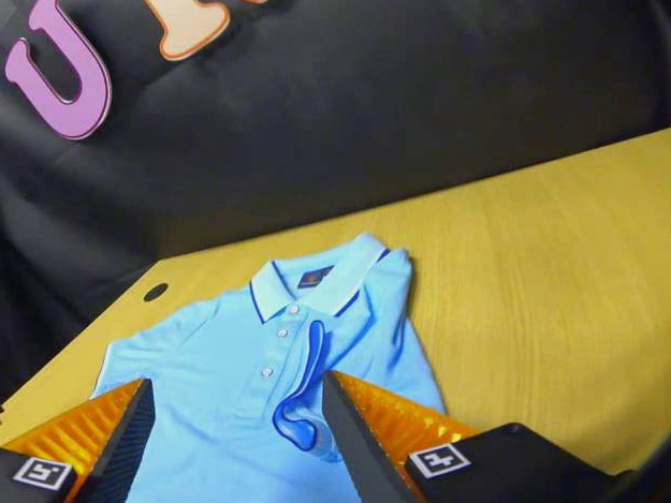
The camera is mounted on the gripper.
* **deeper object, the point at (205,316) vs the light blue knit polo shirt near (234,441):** the point at (205,316)
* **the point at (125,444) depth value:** 81mm
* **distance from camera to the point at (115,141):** 451mm
